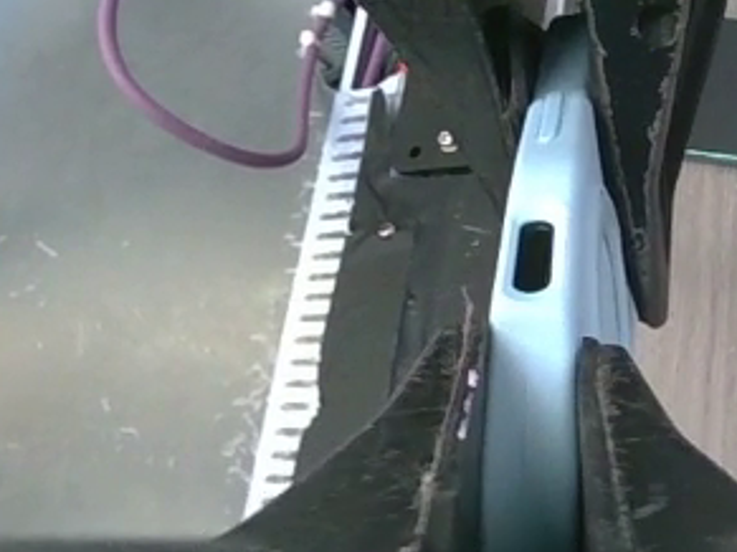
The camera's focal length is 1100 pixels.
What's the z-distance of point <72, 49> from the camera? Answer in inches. about 29 in
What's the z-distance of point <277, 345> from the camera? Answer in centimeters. about 55 cm
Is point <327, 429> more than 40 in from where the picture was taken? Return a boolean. false
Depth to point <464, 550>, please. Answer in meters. about 0.10 m
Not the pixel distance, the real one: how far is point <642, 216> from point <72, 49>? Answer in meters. about 0.59 m
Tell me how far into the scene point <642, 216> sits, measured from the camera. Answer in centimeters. about 21 cm
